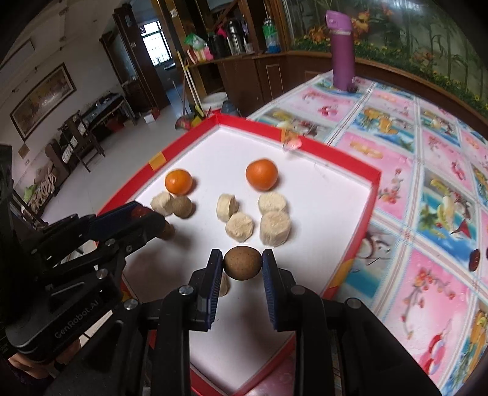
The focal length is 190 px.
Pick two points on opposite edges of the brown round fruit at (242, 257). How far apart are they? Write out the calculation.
Physical size ≈ 2.2 cm
Edges: (242, 245), (242, 280)
Size in pixels = 280 - 245 = 35 px
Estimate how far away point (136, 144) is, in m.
2.181
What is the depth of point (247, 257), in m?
0.108
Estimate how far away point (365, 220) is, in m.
0.136
